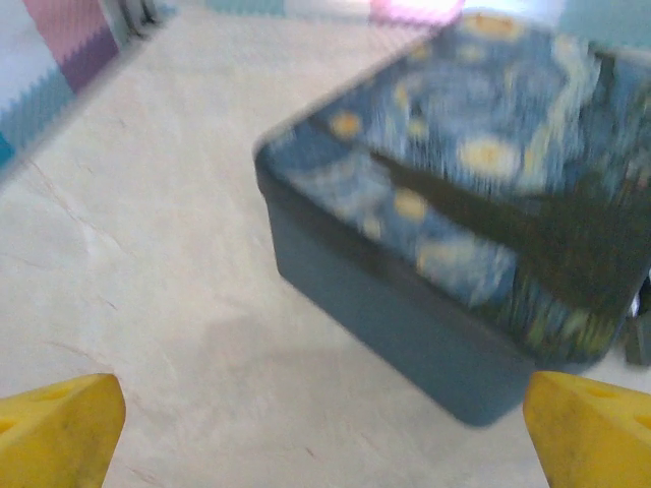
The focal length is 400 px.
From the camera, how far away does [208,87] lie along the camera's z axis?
0.317 metres

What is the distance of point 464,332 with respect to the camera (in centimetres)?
11.6

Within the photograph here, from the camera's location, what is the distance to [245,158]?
0.866 ft

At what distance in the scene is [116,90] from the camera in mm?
317

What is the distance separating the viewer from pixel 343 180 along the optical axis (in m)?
0.140

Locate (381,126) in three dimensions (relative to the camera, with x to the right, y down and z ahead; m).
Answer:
(0.025, -0.047, 0.158)

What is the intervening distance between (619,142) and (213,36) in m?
0.347

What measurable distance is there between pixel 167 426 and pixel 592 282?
16.3cm

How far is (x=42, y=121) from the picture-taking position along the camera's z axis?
14.08 inches

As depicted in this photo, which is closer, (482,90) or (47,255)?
(482,90)

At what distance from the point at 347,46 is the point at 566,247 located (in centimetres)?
29.9

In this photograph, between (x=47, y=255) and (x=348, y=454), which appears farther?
(x=47, y=255)

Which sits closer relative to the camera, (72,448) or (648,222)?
(72,448)

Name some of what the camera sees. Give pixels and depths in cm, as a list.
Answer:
- tin (458, 204): 13.3 cm

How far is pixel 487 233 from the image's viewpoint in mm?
126

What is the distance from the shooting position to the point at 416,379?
6.43 inches

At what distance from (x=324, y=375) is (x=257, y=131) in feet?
0.589

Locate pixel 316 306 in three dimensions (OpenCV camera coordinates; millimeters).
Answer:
(-1, 30, 195)
